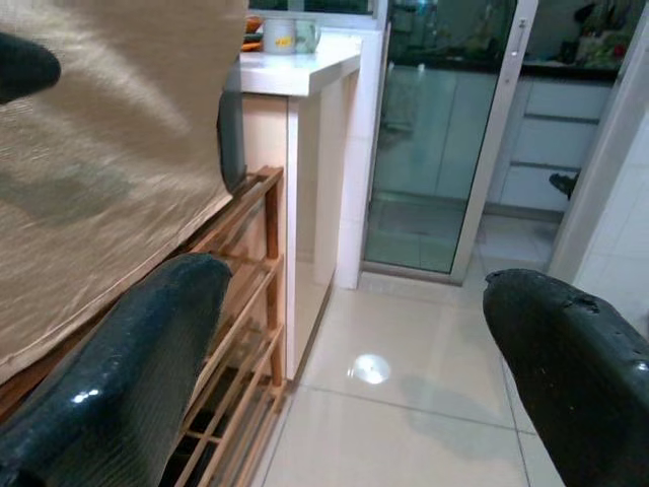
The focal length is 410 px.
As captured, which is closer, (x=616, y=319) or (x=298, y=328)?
(x=616, y=319)

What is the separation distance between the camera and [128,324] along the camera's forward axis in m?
0.065

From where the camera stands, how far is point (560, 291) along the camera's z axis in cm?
7.9

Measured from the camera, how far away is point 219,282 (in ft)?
0.318

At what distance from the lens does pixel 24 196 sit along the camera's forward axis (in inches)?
10.36

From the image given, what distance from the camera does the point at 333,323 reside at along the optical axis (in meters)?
1.176

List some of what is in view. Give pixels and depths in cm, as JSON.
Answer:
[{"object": "cup", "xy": [287, 36], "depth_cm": 87.7}]

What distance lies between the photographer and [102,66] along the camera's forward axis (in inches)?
11.72

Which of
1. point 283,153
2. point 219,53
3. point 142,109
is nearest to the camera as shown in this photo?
point 142,109

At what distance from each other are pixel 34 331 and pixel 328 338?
2.920 ft

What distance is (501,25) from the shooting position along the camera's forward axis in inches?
40.92

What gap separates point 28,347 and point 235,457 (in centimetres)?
63.2

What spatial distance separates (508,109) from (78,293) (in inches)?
43.87

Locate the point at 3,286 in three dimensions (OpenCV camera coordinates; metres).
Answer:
(-0.205, 0.031, 0.262)

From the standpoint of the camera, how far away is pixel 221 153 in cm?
49.8

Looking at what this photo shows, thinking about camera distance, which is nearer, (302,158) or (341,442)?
(302,158)

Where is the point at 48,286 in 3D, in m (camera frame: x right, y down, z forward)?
(-0.196, 0.034, 0.290)
